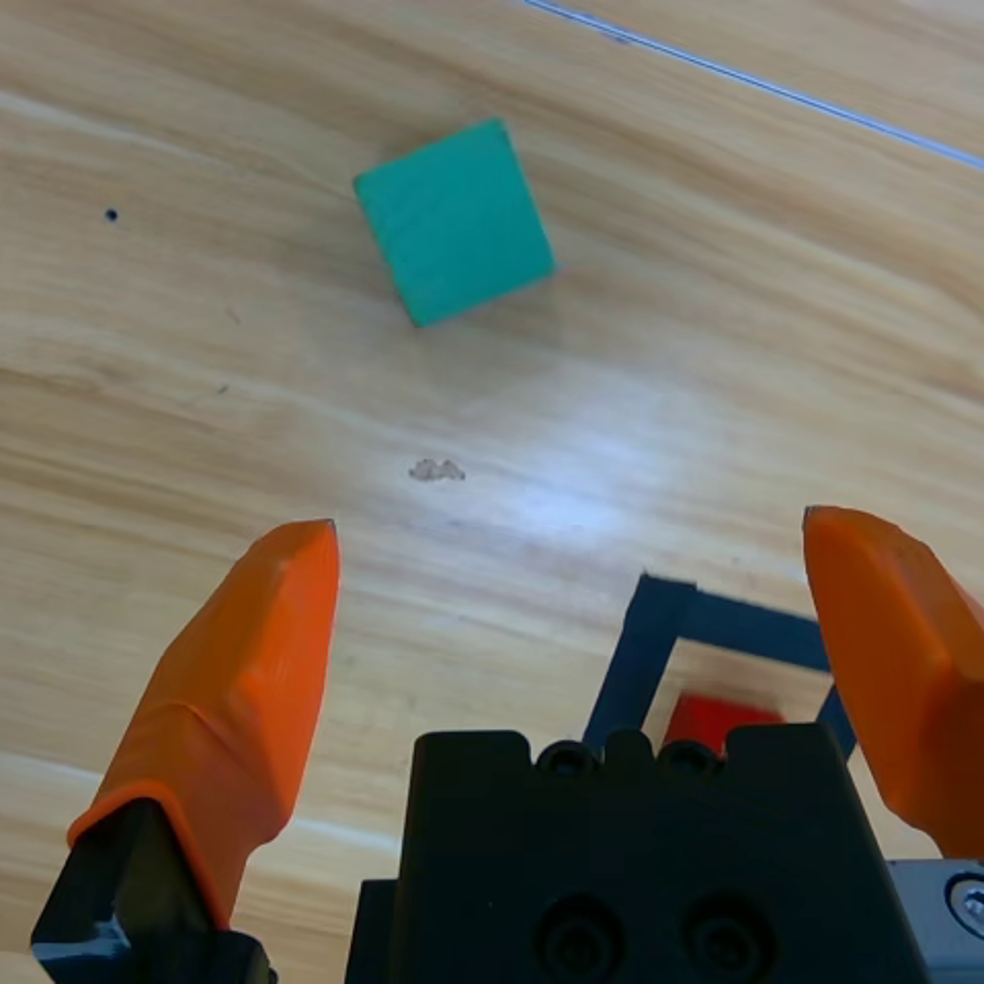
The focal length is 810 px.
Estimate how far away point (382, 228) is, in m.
0.201
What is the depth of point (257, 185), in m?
0.234
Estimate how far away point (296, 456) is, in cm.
25.9
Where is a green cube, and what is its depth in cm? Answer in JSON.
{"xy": [449, 206], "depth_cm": 19.9}
